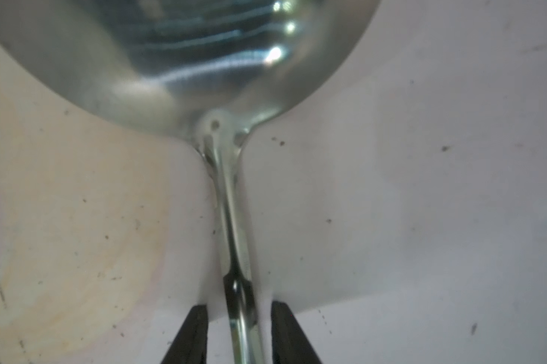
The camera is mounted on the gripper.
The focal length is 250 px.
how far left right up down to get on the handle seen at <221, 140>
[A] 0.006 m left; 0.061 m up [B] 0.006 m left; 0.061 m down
A
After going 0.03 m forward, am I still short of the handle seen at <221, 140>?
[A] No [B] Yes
A
